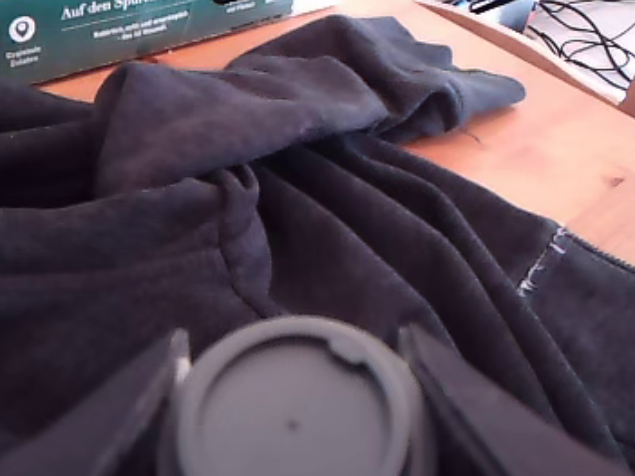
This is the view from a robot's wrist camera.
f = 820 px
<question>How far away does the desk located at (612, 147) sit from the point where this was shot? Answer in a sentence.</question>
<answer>From the viewpoint of this photo, the desk located at (612, 147) is 18.4 in away.</answer>
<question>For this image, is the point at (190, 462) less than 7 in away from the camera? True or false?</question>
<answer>true</answer>
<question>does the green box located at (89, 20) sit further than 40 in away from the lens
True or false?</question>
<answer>false</answer>
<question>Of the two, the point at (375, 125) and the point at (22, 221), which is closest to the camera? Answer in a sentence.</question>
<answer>Between the point at (375, 125) and the point at (22, 221), the lens is nearest to the point at (22, 221).</answer>
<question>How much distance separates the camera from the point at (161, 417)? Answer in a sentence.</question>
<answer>The point at (161, 417) has a depth from the camera of 4.3 in.</answer>
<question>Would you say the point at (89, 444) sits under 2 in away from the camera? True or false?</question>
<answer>false</answer>
